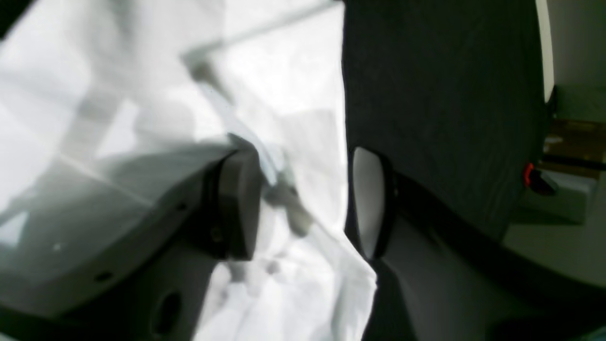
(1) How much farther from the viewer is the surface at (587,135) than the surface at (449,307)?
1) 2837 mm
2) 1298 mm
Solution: 2
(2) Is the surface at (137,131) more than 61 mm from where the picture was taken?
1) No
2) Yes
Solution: 2
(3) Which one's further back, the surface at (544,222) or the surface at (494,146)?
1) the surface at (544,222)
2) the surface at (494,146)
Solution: 1
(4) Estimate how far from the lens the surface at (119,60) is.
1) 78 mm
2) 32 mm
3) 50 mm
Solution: 1
